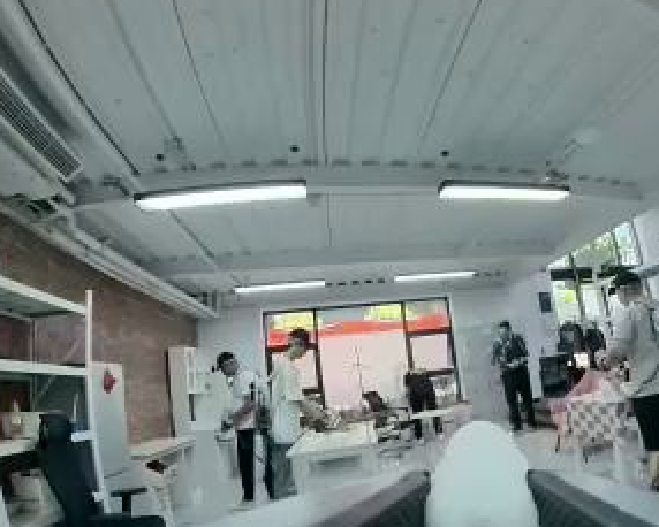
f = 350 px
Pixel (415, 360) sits 191.0 in from the camera.
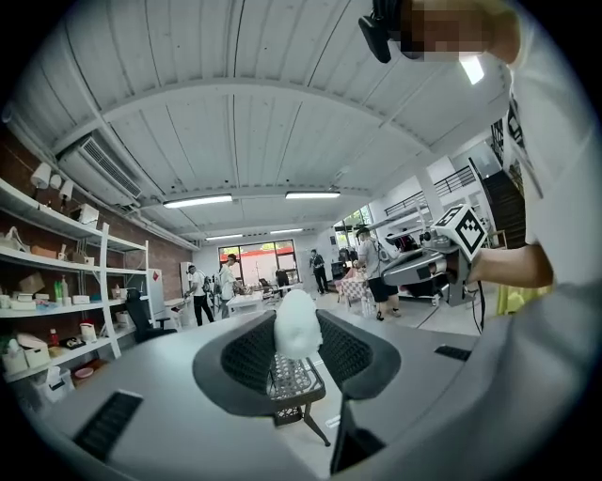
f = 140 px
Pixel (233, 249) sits 191.9 in from the camera.
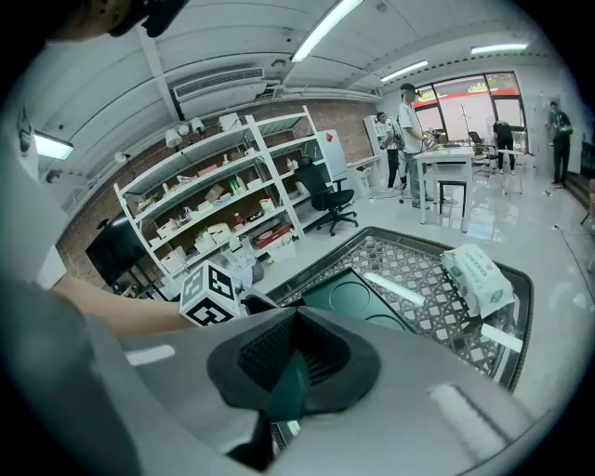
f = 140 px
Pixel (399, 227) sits 59.8 in from the camera.
